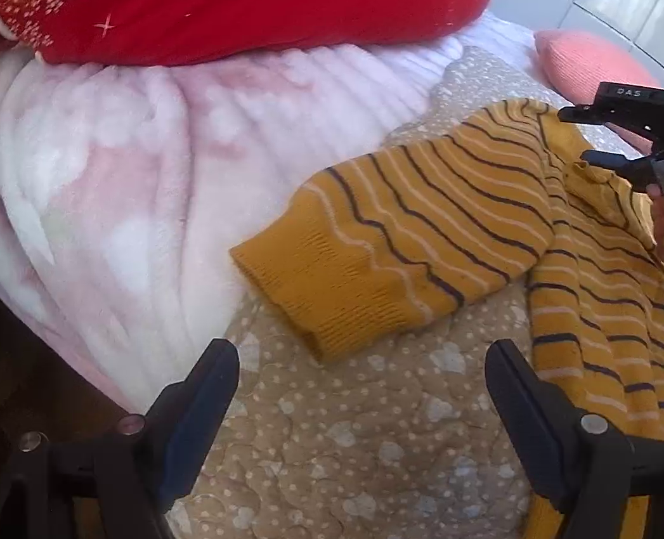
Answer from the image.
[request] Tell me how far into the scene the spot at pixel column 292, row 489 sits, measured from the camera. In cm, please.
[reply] Somewhere near 16.6 cm.
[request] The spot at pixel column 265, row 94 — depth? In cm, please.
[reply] Approximately 31.7 cm.
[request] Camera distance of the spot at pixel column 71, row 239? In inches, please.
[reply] The depth is 7.8 in.
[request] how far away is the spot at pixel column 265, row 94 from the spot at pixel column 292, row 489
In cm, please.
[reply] roughly 30.4 cm
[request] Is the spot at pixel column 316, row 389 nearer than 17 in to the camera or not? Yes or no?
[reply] Yes.
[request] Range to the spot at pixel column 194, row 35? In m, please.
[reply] The spot at pixel column 194, row 35 sits about 0.281 m away.
